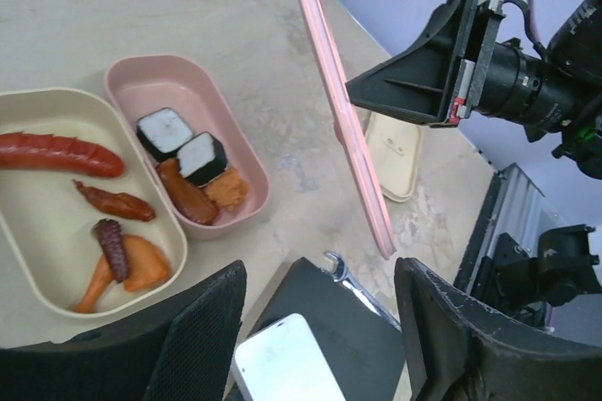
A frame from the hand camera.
**Between the red sausage at (50, 153) and the lid at (354, 142), which has the smaller pixel column number, counting from the image's left edge: the red sausage at (50, 153) or the lid at (354, 142)?**
The red sausage

**Which way should a wrist camera swing, left or right, to re-center its view from the red sausage at (50, 153) to the lid at (354, 142)?**
Right

